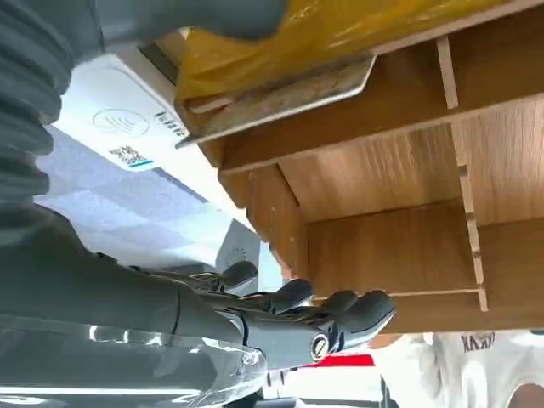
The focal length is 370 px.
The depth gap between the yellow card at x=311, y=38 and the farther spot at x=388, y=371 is 59cm.
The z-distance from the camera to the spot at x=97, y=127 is 23cm.
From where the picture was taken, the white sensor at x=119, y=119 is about 22cm away.
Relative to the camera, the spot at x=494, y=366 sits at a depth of 66cm.
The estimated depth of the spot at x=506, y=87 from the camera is 12cm.
